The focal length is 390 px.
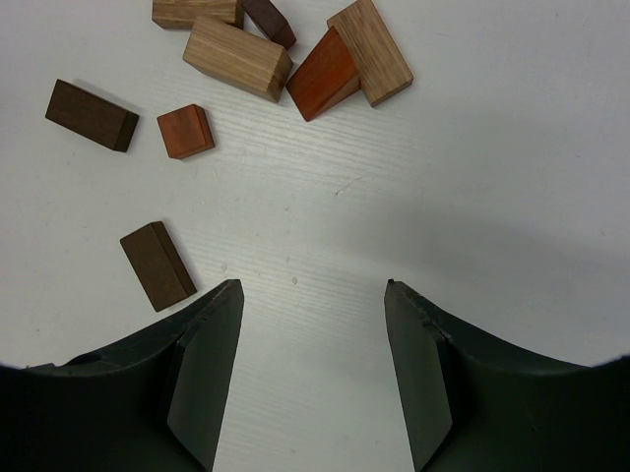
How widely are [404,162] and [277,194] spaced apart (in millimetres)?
88

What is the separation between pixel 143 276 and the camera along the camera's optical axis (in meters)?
0.277

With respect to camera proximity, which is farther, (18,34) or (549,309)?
(18,34)

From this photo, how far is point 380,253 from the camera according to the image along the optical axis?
26.3 cm

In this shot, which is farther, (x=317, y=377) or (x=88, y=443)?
(x=317, y=377)

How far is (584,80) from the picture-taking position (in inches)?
9.20

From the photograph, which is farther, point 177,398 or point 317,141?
point 317,141

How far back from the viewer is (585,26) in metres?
0.231

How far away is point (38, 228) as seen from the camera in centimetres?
29.9

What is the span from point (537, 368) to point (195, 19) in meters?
0.255

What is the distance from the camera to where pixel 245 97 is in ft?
0.869

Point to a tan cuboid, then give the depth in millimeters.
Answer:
(238, 57), 233 millimeters

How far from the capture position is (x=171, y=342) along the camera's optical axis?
0.279 ft

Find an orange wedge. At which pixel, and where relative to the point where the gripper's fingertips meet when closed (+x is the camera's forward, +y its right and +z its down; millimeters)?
(323, 76), offset (83, 7, -116)

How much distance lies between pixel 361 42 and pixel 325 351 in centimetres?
20.6

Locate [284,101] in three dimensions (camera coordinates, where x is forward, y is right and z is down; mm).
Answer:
(262, -18, -90)

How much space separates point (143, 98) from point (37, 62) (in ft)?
0.290

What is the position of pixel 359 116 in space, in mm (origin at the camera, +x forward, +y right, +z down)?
(255, 32, -78)

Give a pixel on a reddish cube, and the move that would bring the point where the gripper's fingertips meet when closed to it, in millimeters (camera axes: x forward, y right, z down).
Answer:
[185, 131], offset (110, -84, -90)

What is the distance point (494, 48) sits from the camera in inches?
9.41
